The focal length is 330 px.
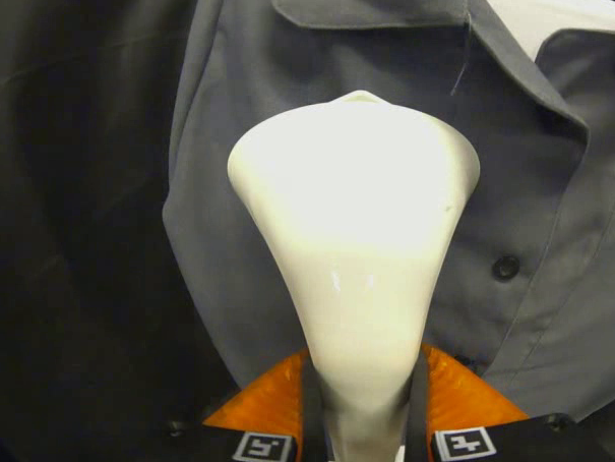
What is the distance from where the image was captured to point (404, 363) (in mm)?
114

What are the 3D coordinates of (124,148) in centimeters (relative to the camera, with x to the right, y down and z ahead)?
(-41.3, -19.3, 61.6)

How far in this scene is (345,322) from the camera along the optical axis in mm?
115

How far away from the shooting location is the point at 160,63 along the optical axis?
1.965 feet

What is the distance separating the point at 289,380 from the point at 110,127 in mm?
701

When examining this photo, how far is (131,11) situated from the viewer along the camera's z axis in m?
0.496

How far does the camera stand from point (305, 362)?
13.1 centimetres

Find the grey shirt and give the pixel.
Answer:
(601, 181)

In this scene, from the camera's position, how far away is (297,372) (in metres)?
0.126

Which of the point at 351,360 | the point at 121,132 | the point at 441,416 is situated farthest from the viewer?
the point at 121,132

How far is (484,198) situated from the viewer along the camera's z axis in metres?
0.153

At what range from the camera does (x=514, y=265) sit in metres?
0.158

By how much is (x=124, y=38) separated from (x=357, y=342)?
80.9 centimetres

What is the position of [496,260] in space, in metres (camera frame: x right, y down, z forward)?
(0.105, 0.021, 0.162)

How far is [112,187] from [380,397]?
70.5 centimetres

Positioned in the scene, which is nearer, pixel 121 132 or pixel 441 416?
pixel 441 416

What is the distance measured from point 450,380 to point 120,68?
0.804 m

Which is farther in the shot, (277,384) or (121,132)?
(121,132)
